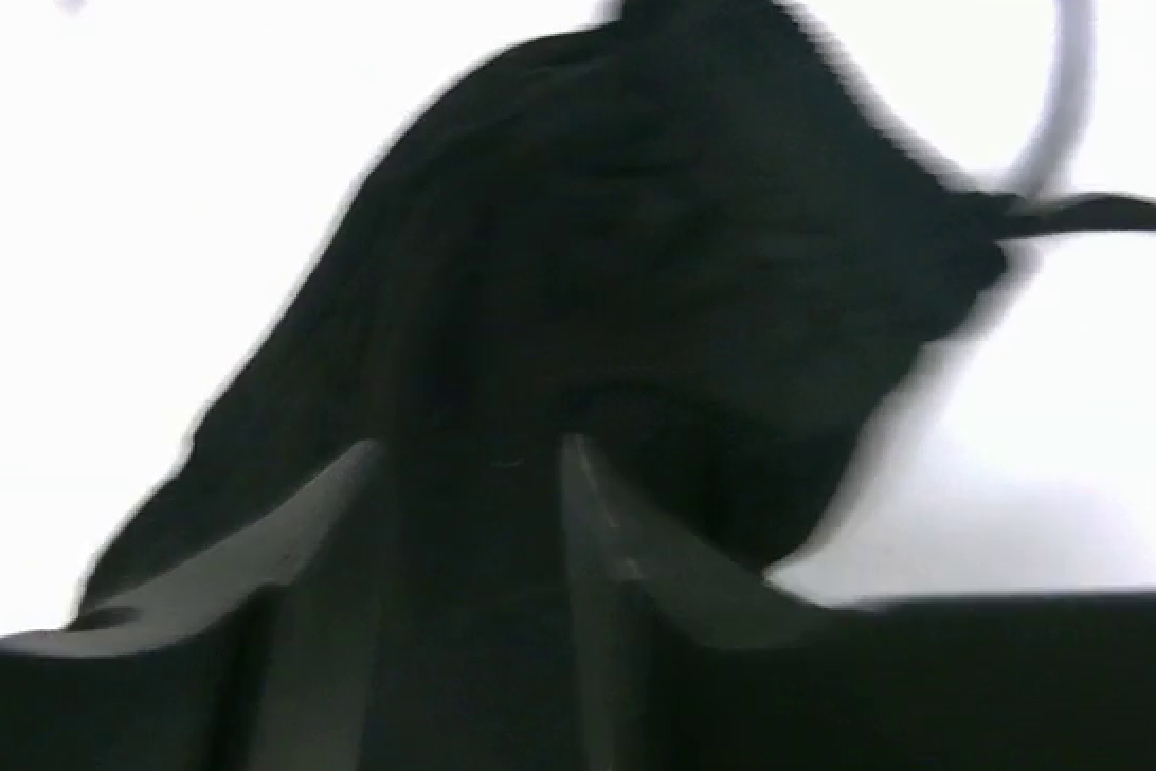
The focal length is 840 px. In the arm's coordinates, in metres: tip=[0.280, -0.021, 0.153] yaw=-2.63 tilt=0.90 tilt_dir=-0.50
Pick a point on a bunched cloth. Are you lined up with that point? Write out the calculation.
Bunched cloth: pixel (674, 193)
Where the gripper would land if lowered straight down: (704, 366)
Error right in the picture ≈ -0.011 m
Error up in the picture ≈ 0.050 m
Picture right, in the arm's axes = (cos(yaw), sin(yaw)) = (cos(-2.63), sin(-2.63)) = (-0.872, -0.490)
Picture up, in the arm's axes = (-sin(yaw), cos(yaw)) = (0.490, -0.872)
Move = error right × picture right + error up × picture up = -0.011 × (-0.872, -0.490) + 0.050 × (0.490, -0.872) = (0.034, -0.038) m
New position = tip + move = (0.280, -0.021) + (0.034, -0.038) = (0.314, -0.059) m
Distance to move = √(0.034² + (-0.038)²) = 0.051 m
Lined up (within 0.02 m)? 0.051 ≥ 0.02, so no
